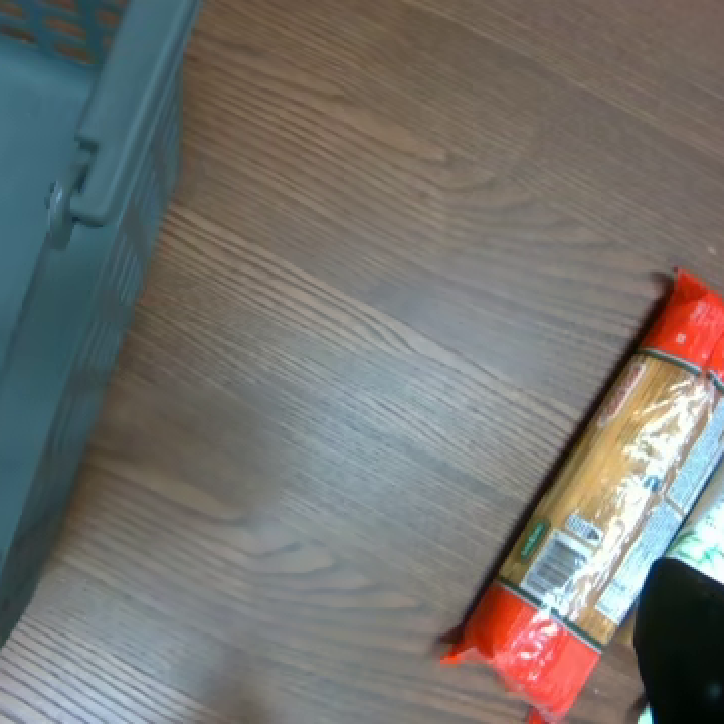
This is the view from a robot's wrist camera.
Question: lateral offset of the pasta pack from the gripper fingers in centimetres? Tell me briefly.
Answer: Just about 21.9 cm right.

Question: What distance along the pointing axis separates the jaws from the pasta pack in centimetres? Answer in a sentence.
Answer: It's 26.0 cm.

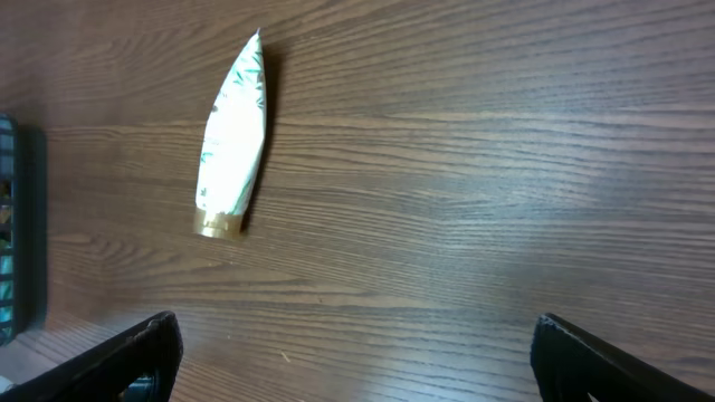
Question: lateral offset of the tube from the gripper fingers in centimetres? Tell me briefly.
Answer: Just about 12.5 cm left.

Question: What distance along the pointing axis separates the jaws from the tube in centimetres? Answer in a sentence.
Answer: It's 28.3 cm.

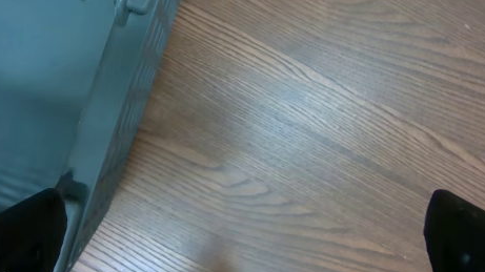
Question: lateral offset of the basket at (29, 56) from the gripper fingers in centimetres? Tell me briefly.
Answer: Just about 25.3 cm left.

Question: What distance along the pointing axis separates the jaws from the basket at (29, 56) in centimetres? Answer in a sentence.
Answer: It's 31.2 cm.

